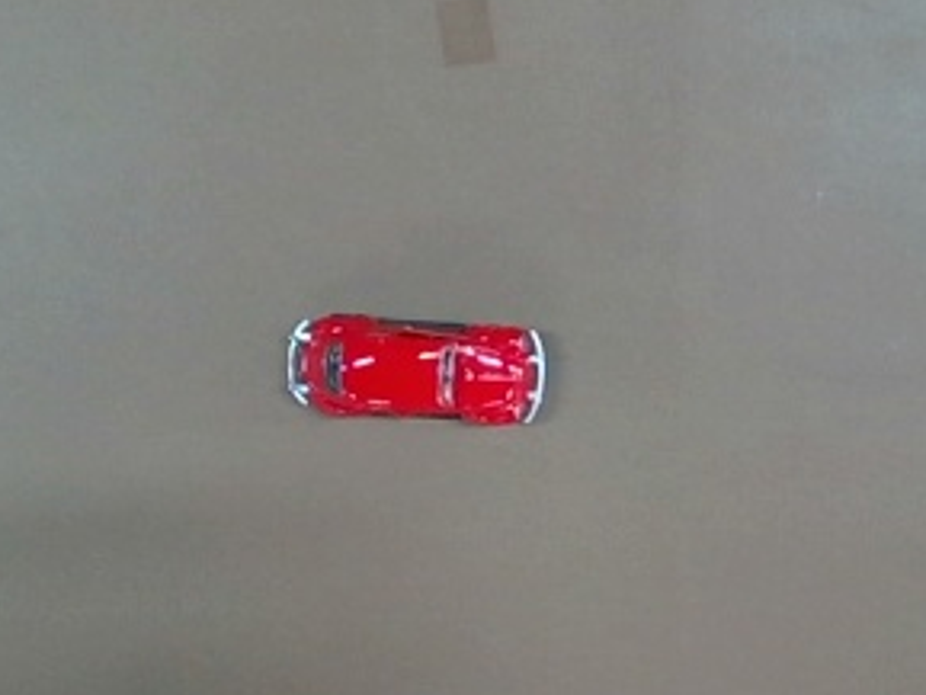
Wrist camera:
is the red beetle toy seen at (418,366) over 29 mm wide Yes.
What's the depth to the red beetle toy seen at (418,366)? 21.9 in.
